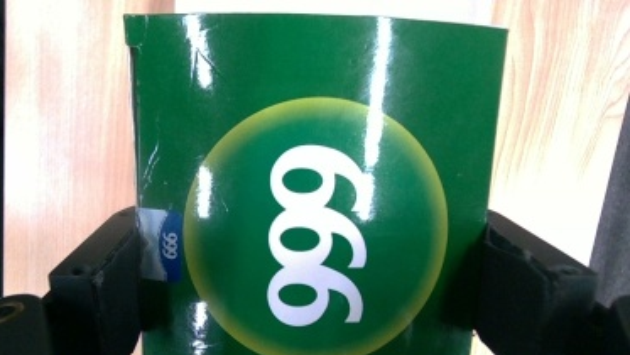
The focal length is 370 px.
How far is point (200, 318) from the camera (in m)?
0.078
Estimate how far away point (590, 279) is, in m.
0.063
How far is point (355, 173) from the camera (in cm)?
7.2
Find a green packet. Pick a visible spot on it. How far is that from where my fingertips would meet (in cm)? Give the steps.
Where the fingertips would meet: at (300, 224), depth ≈ 11.2 cm
Green packet: at (315, 117), depth ≈ 7.0 cm
Forward = object depth − fingertip depth = 7.0 − 11.2 = -4.2 cm
Right of the fingertips ≈ -0.1 cm
Down from the fingertips ≈ -2.3 cm
Total distance = √(forward² + right² + down²) = √((-4.2)² + (-0.1)² + (-2.3)²) = 4.8 cm
